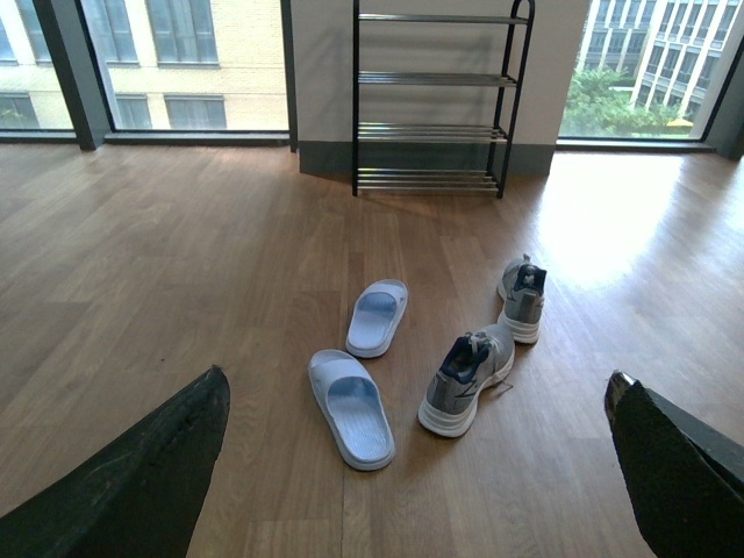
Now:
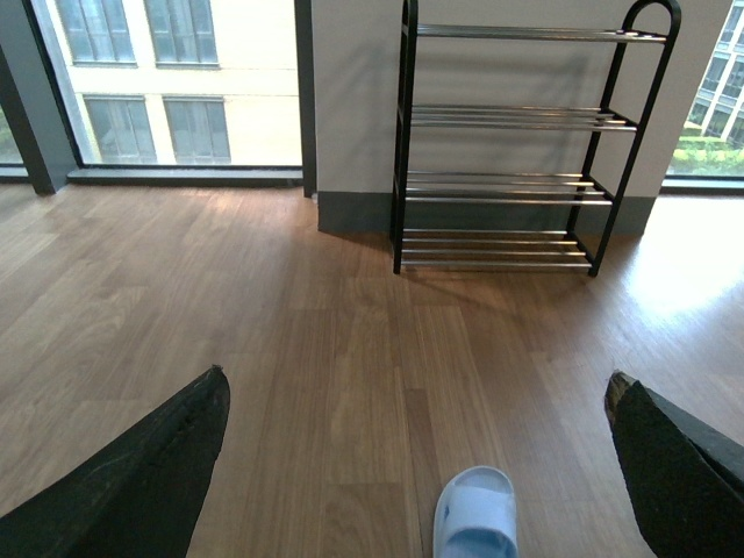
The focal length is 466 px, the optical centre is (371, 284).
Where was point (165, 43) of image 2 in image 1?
[166, 43]
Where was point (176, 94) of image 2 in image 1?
[177, 94]
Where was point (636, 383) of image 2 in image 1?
on the gripper
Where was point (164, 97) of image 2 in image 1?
[165, 97]
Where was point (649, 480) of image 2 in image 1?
on the gripper
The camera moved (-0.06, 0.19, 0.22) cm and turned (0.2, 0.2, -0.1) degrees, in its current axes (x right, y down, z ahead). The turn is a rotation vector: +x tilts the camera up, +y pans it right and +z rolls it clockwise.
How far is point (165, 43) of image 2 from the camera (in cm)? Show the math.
In image 1: (166, 43)
Lens distortion: small
Corrected for the turn = (166, 43) rotated by (-0.2, -0.2, 0.1) degrees = (165, 44)
Shift in y = 44 - 43 = 1 px, too small to triangulate
Estimated depth ≈ 147.7 cm
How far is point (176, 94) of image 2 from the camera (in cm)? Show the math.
In image 1: (177, 94)
Lens distortion: small
Corrected for the turn = (177, 94) rotated by (-0.2, -0.2, 0.1) degrees = (176, 95)
Shift in y = 95 - 94 = 1 px, too small to triangulate
Estimated depth ≈ 155.2 cm
